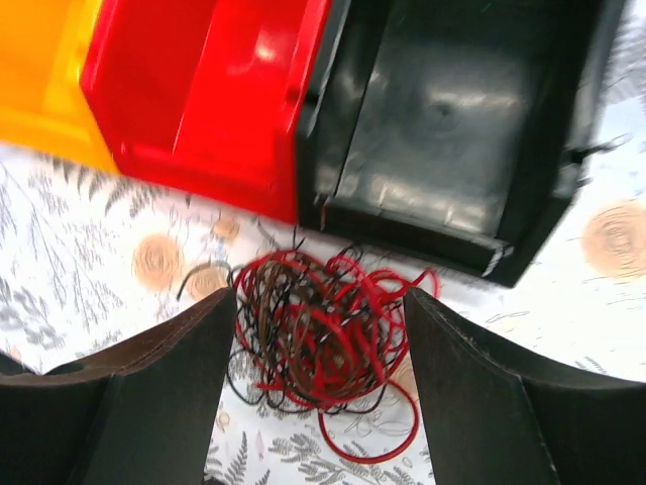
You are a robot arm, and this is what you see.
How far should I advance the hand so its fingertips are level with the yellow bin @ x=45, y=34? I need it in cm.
22.3 cm
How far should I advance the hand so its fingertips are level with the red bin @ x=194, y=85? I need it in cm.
18.1 cm
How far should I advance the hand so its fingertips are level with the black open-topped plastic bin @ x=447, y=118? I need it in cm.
13.3 cm
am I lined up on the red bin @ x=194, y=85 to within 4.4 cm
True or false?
false
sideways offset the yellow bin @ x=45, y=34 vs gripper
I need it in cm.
left: 20.4 cm
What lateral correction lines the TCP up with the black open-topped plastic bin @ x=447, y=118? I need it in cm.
right: 7.6 cm
